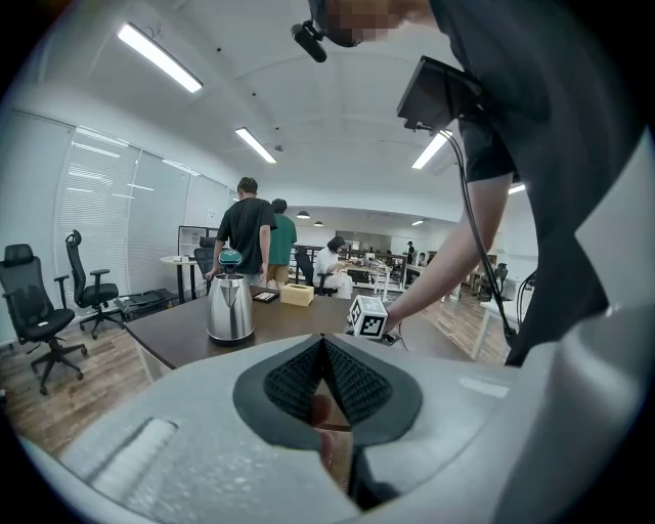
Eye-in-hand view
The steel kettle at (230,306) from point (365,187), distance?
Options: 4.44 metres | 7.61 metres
4.44 metres
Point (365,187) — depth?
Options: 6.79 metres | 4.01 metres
4.01 metres
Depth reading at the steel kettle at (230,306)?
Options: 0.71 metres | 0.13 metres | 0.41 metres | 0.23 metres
0.41 metres
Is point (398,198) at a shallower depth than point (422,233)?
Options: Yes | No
Yes
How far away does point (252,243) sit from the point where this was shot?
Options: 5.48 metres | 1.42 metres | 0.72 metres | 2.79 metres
1.42 metres
